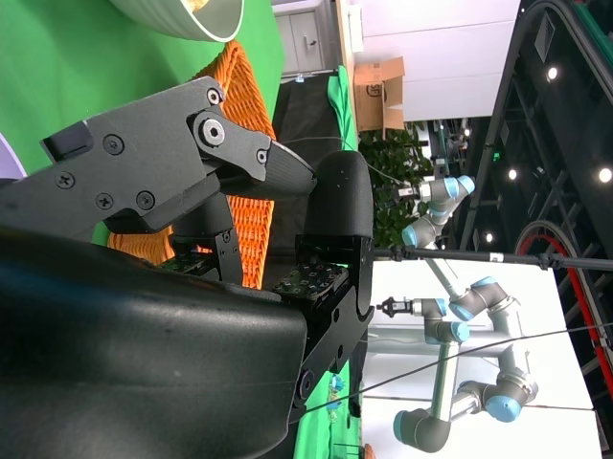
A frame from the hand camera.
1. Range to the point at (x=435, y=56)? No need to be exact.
Somewhere near 235 cm.
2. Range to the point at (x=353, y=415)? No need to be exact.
Somewhere near 126 cm.
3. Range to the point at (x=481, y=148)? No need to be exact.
Somewhere near 506 cm.
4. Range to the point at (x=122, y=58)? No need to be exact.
Somewhere near 34 cm.
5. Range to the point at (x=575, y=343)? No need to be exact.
Somewhere near 369 cm.
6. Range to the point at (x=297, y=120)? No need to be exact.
Somewhere near 124 cm.
